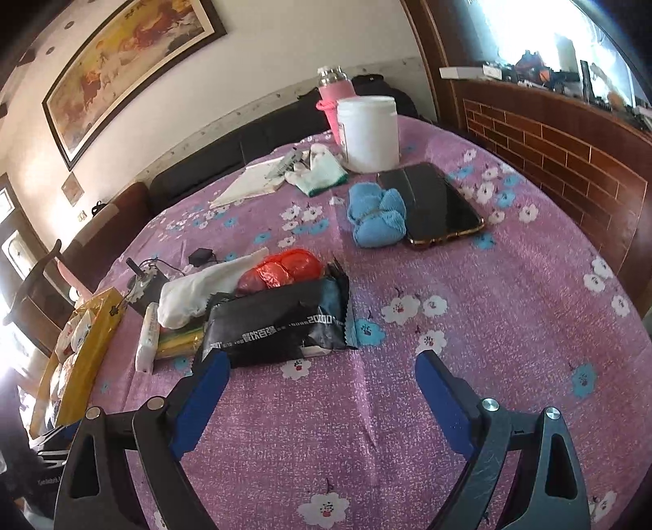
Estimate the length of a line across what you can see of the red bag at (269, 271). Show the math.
Real size ≈ 6.9 cm
Endpoints: (239, 278), (319, 260)
Size in the image = sqrt((319 - 239)^2 + (278 - 260)^2) = 82 px
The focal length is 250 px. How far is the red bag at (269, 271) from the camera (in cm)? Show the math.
Depth = focal length * real size / size in the image = 250 * 6.9 / 82 = 21.0 cm
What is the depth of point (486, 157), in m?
0.216
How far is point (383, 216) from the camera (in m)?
0.199
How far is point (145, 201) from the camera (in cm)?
150.2
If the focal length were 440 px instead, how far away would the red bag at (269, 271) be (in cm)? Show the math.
Depth = focal length * real size / size in the image = 440 * 6.9 / 82 = 37.0 cm
